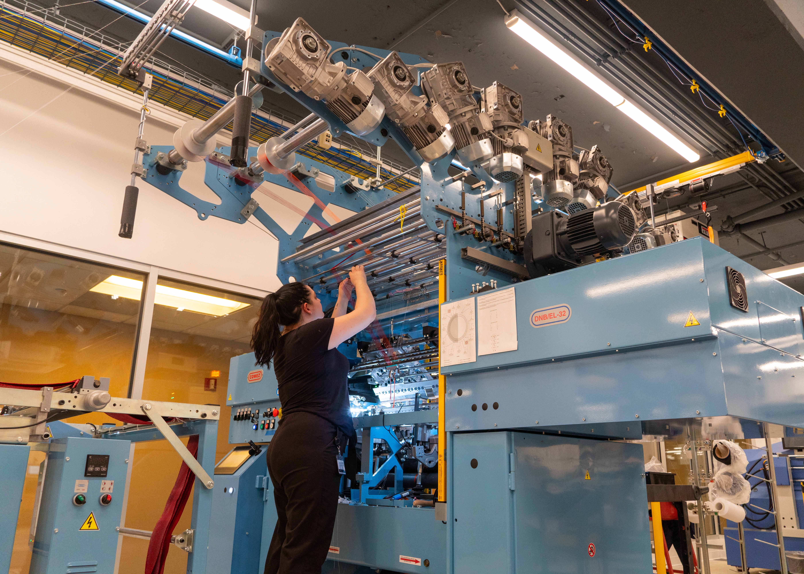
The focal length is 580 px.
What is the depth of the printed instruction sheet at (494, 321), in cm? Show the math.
Edges: (496, 291), (498, 352)
Physical size ≈ 25.5 cm
Size in the image = sqrt((498 - 496)^2 + (352 - 291)^2) = 61 px
Depth = focal length * physical size / size in the image = 580 * 25.5 / 61 = 242.5 cm
